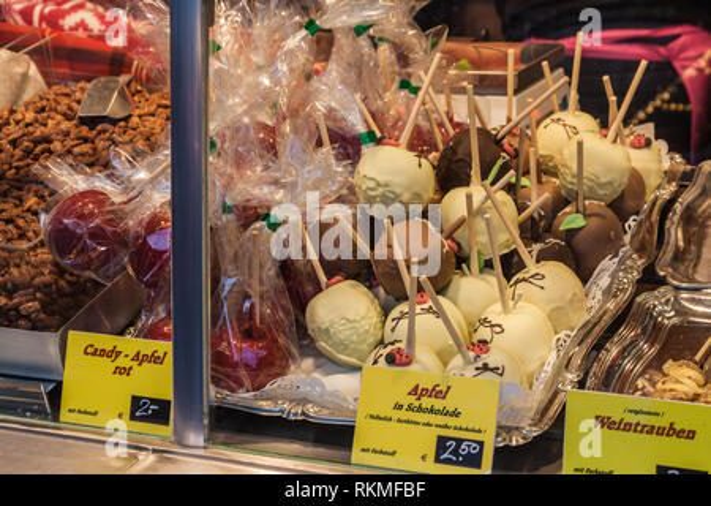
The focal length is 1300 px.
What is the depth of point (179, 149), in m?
0.983
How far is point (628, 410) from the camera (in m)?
0.919
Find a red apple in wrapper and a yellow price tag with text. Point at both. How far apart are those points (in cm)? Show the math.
Red apple in wrapper: pixel (247, 351), depth ≈ 106.5 cm
Yellow price tag with text: pixel (425, 422), depth ≈ 95.3 cm
Difference in the image plane ≈ 14.7 cm
Depth difference = 106.5 − 95.3 = 11.2 cm
Distance = √(difference in the image plane² + depth difference²) = √(14.7² + 11.2²) = 18.5 cm
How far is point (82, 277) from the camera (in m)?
1.163
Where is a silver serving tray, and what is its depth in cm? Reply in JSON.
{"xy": [564, 362], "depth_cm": 103.4}
